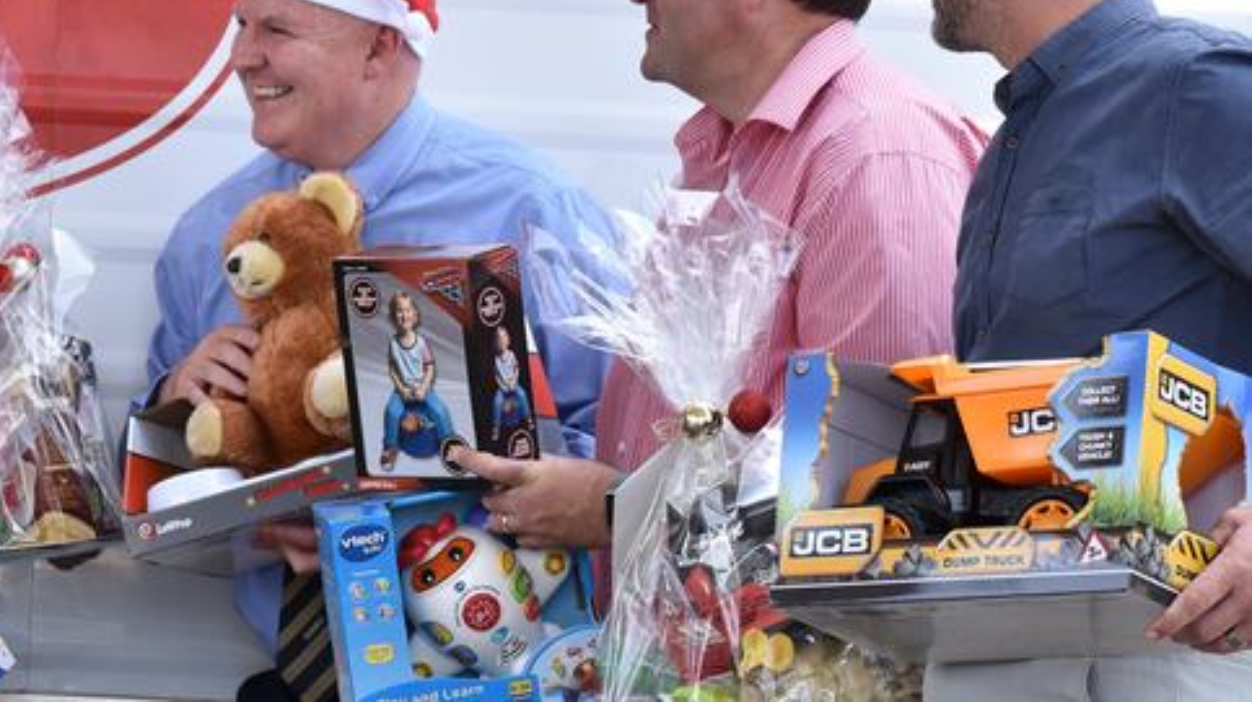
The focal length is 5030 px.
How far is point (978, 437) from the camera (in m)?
5.074
